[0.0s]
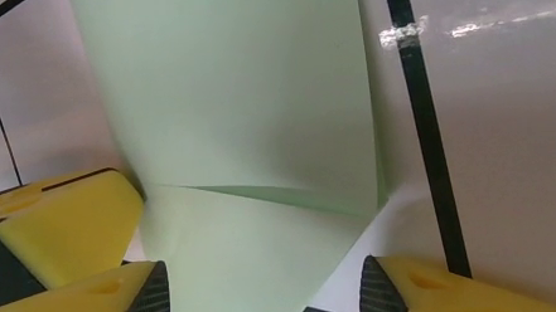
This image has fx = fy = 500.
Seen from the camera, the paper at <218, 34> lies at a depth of 4 inches.
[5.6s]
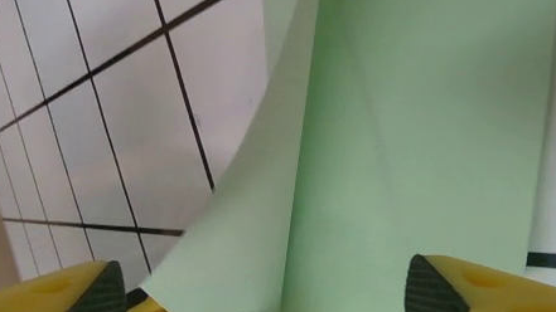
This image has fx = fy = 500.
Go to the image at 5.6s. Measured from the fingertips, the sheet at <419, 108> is 3 inches away.
